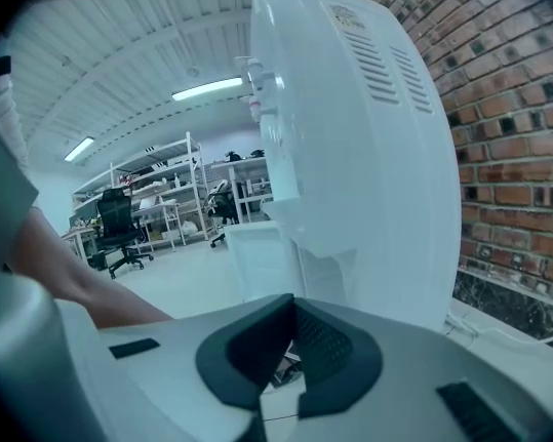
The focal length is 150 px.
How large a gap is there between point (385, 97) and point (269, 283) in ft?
1.741

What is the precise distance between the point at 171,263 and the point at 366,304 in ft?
6.811

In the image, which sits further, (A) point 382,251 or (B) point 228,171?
(B) point 228,171

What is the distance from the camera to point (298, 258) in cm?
41.3

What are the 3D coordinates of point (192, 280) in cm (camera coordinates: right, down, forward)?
(-66.9, 46.6, 111.6)

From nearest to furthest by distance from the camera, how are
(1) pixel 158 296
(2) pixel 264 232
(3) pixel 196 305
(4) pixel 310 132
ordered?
(4) pixel 310 132
(2) pixel 264 232
(3) pixel 196 305
(1) pixel 158 296

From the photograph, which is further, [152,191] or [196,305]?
[152,191]

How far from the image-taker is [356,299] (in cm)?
14.1

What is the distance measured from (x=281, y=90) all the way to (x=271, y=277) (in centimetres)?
47.4

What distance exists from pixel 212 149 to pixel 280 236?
3.773 metres

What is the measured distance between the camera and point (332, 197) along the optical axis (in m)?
0.123

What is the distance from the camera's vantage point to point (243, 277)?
0.573 m

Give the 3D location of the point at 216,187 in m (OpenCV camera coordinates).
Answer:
(-0.768, -0.431, 1.919)

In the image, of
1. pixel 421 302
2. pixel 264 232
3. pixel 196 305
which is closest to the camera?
pixel 421 302

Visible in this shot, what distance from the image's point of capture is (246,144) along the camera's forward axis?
11.645 feet

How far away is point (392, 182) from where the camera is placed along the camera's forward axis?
4.96 inches

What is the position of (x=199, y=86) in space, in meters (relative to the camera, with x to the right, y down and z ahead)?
(-1.217, -2.018, 1.800)

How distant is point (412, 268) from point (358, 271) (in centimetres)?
8.4

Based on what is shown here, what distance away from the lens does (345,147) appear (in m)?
0.118

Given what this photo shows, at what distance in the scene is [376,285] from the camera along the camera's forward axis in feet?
0.458

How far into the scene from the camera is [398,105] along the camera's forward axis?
11.8 centimetres

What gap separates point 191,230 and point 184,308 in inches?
80.81
